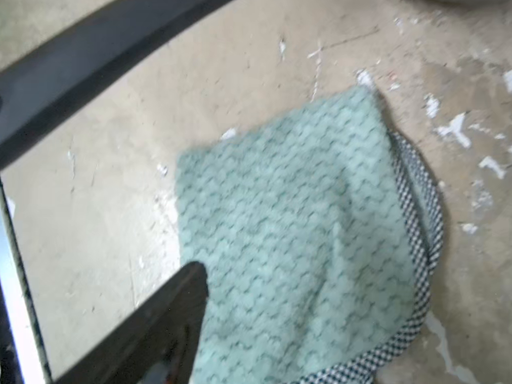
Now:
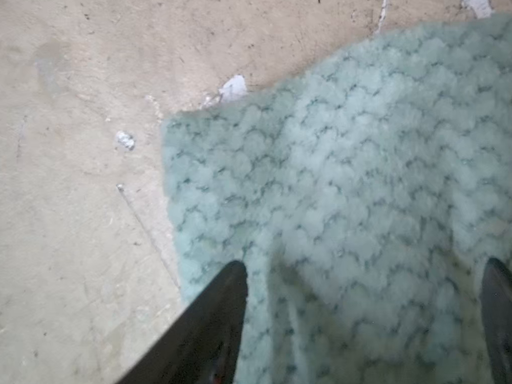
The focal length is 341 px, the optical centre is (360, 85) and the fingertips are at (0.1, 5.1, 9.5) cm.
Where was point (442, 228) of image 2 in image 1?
[339, 194]
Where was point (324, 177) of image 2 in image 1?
[275, 177]
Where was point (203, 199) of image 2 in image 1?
[198, 196]
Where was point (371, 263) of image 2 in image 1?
[299, 213]
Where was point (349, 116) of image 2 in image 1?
[287, 146]
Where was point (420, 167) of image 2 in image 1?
[324, 165]
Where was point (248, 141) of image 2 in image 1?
[226, 163]
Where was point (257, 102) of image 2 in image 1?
[233, 142]
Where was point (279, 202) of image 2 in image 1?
[242, 197]
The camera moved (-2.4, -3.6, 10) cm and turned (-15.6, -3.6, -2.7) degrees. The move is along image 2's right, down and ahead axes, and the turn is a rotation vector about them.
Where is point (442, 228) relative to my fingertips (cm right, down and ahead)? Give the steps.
Match in image 1: (339, 194)
Lens distortion: small
Corrected for the turn = (339, 194) rotated by (15.6, 3.6, 2.7) degrees = (358, 97)
Parallax in y = 97 − 228 = -131 px
Pixels from centre = 97 − 85 = 12 px
Depth = (focal length × move down − pixels from centre × move ahead) / parallax = (341 × (-3.6) − 12 × 10) / (-131) = (-1227.6 − 120) / (-131) = -1347.6 / (-131) = 10.3 cm
Right of the camera ≈ 2.5 cm
Down from the camera ≈ 4.0 cm
Offset = (right, down, depth) − fingertips = (2.5, 4.0, 10.3) − (0.1, 5.1, 9.5) = (2.4, -1.1, 0.8) cm
Would the fingertips close on that exact spot? maybe
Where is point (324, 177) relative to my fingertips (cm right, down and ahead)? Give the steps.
Match in image 1: (275, 177)
Lens distortion: small
Corrected for the turn = (275, 177) rotated by (15.6, 3.6, 2.7) degrees = (298, 78)
Parallax in y = 78 − 177 = -99 px
Pixels from centre = 78 − 85 = -7 px
Depth = (focal length × move down − pixels from centre × move ahead) / parallax = (341 × (-3.6) − (-7) × 10) / (-99) = (-1227.6 − (-70)) / (-99) = -1157.6 / (-99) = 11.7 cm
Right of the camera ≈ -1.2 cm
Down from the camera ≈ 3.0 cm
Offset = (right, down, depth) − fingertips = (-1.2, 3.0, 11.7) − (0.1, 5.1, 9.5) = (-1.3, -2.1, 2.2) cm
Would the fingertips close on that exact spot? no
